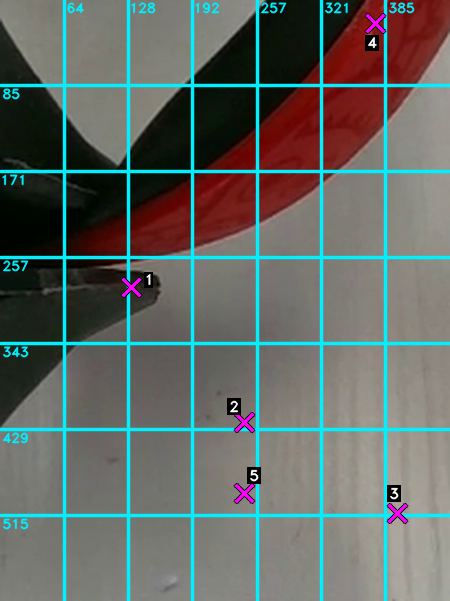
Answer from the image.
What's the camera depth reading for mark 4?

About 9.5cm

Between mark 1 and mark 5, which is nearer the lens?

Mark 1

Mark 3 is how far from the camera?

About 18.7cm

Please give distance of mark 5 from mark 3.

About 3.3cm

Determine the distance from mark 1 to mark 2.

About 6.3cm

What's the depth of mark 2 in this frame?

About 19.6cm

